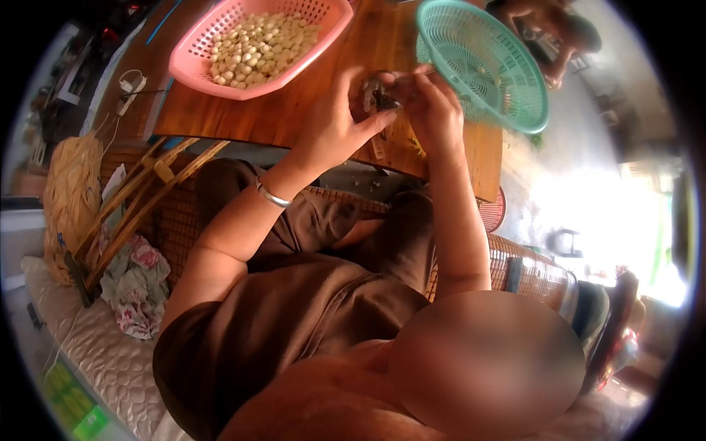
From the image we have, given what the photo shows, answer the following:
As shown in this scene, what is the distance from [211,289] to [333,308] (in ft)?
0.511

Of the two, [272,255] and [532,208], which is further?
[532,208]

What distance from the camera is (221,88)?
0.226 m

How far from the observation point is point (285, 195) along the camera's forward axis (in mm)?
279

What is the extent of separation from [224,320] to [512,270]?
2.740 feet

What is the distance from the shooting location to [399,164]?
1.083 ft

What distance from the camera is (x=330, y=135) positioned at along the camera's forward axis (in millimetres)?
244

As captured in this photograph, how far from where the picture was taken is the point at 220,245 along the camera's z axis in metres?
0.291

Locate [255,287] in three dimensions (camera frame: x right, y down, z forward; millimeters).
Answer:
(-112, 74, 262)

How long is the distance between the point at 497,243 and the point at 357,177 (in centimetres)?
64.0

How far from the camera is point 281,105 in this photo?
30.7cm

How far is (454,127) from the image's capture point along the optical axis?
0.787 ft

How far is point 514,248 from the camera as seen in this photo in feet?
2.128

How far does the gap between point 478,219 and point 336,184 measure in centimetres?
72.2

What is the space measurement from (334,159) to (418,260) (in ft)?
1.045

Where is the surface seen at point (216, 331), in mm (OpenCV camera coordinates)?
(-126, 102, 181)

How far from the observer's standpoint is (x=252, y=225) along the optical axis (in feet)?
0.947

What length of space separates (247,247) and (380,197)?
73.9 centimetres

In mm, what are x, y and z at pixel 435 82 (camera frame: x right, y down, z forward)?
(116, -185, 226)
